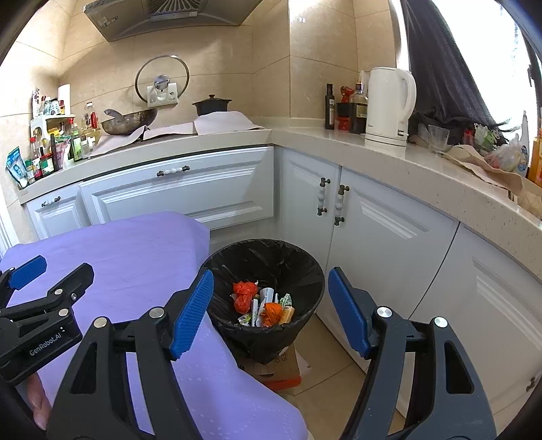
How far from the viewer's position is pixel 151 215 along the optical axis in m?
0.497

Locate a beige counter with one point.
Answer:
[390,152]

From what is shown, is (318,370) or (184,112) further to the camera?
(184,112)

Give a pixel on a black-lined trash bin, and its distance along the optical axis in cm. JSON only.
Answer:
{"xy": [264, 271], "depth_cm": 54.7}

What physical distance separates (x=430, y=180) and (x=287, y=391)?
802mm

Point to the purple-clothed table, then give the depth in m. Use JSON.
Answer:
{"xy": [129, 257], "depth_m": 0.337}

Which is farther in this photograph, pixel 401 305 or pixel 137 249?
pixel 401 305

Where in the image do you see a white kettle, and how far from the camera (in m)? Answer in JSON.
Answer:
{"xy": [390, 105], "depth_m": 0.489}

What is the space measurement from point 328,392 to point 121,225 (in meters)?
0.890

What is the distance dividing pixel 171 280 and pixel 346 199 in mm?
454

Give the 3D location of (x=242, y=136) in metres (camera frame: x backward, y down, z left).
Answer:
(-0.734, -0.308, 0.109)

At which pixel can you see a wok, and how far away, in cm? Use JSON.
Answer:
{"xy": [129, 124], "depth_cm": 68.5}

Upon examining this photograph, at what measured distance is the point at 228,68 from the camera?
1032 millimetres

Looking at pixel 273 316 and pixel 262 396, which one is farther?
pixel 273 316

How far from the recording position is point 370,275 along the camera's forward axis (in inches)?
19.31

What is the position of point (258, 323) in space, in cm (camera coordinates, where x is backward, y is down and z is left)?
(-38.0, 20.9, 2.5)

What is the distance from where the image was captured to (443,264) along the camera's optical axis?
0.291m

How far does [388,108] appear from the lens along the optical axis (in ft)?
1.632

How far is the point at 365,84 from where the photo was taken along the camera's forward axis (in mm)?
802

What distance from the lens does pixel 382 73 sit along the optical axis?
46.2 cm

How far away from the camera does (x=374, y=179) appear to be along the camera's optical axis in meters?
0.421

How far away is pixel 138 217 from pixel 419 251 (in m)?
0.681
